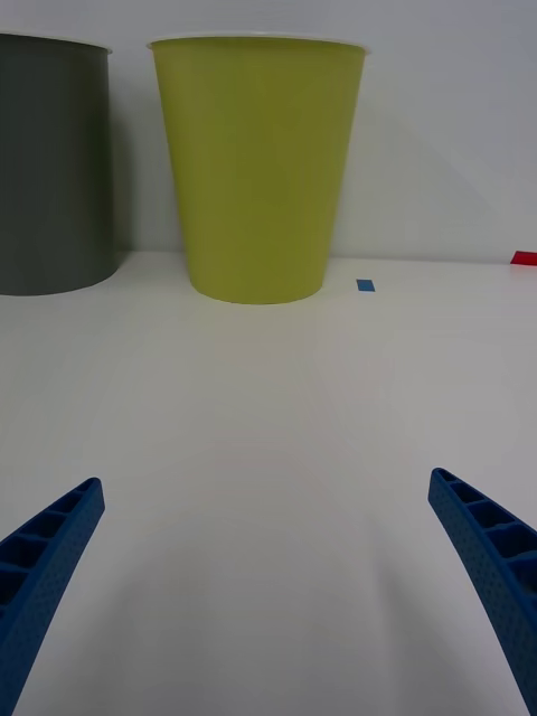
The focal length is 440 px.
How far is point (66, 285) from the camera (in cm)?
47.6
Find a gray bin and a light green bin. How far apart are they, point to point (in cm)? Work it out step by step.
Gray bin: pixel (50, 169), depth ≈ 41.8 cm
Light green bin: pixel (258, 169), depth ≈ 38.4 cm
Gap across the image ≈ 20.1 cm
Depth gap = 41.8 - 38.4 = 3.4 cm
Straight-line distance = √(gap across the image² + depth gap²) = √(20.1² + 3.4²) = 20.4 cm
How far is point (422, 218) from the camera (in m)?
0.58
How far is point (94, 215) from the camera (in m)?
0.47
